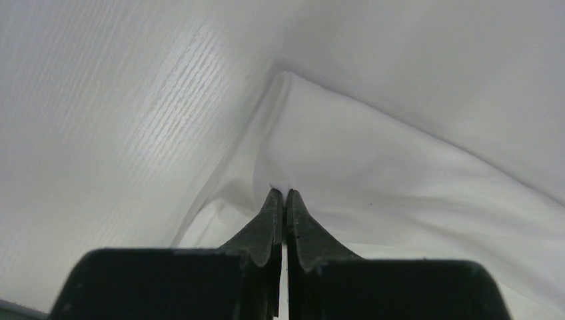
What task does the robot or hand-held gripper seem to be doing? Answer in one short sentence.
It seems to be handling or folding a piece of fabric.
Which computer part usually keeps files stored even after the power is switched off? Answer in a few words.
the hard drive or SSD
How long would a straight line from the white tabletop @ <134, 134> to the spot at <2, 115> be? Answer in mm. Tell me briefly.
Looks like 70 millimetres.
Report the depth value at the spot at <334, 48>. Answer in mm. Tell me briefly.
The spot at <334, 48> sits about 174 millimetres away.
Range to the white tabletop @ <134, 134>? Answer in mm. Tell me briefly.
Maybe 176 millimetres.
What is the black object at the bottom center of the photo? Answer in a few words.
the gripper's fingers
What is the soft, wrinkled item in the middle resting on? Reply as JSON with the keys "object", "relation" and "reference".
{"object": "white cloth", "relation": "on", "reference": "pale flat surface"}
